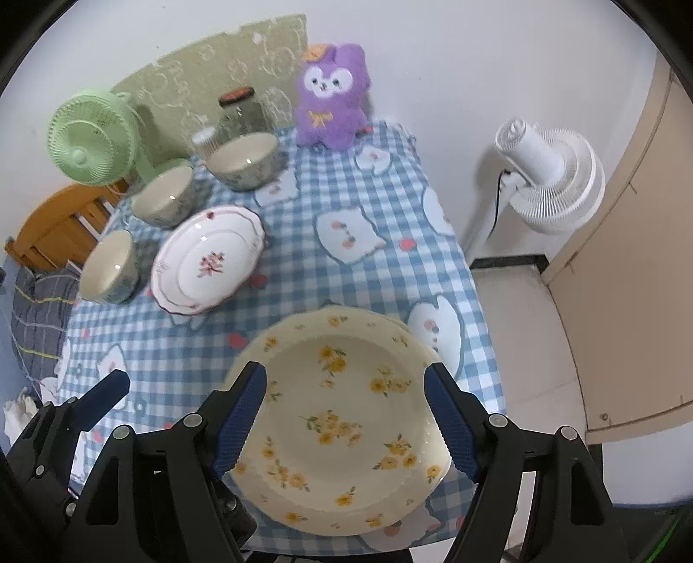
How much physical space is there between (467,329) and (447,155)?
0.55m

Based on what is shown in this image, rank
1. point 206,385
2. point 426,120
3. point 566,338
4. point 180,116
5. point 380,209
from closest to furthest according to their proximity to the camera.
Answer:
1. point 206,385
2. point 380,209
3. point 180,116
4. point 426,120
5. point 566,338

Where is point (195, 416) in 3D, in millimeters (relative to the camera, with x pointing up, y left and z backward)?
(-39, 49, -72)

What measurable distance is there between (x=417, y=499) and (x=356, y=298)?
218 mm

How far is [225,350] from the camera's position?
0.924ft

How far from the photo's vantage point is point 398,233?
34.6 centimetres

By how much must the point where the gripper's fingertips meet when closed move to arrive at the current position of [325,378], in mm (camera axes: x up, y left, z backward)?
(-41, 20, -116)

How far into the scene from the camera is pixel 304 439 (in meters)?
0.22

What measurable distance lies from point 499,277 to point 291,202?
43.67 inches

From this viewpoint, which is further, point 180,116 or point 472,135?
point 472,135

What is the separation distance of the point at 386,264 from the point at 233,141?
354 mm

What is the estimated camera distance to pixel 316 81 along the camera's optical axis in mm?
358

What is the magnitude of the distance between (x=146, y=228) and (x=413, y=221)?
1.588 feet

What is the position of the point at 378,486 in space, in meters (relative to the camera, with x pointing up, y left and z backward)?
(-0.160, -0.029, -0.183)

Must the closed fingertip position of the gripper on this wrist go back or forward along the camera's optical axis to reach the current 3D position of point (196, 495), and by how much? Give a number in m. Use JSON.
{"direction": "back", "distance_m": 0.086}

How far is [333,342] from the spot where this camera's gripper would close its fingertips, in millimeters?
117

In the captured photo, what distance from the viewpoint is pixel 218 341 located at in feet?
0.94

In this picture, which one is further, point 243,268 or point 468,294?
point 243,268

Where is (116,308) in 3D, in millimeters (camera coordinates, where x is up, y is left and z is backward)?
(-18, 376, -321)

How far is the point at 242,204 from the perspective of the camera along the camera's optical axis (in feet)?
1.31

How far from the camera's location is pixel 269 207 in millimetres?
386

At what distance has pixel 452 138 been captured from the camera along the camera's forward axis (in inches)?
21.88

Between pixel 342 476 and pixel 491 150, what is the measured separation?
2.626ft

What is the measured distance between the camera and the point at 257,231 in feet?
1.06

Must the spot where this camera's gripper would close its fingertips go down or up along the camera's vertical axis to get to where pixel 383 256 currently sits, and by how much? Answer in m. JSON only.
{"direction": "up", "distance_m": 0.088}

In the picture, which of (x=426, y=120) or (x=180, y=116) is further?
(x=426, y=120)

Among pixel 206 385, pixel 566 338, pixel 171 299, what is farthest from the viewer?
pixel 566 338
